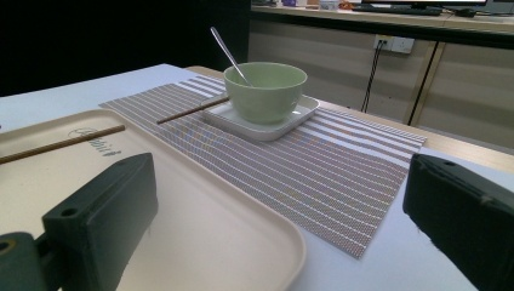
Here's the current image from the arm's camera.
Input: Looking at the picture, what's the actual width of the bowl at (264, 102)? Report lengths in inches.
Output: 4 in.
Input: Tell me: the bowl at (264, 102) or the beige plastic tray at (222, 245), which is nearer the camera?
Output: The beige plastic tray.
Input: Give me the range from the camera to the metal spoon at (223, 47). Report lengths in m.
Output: 0.42 m.
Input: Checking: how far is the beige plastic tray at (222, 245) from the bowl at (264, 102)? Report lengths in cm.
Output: 19 cm.
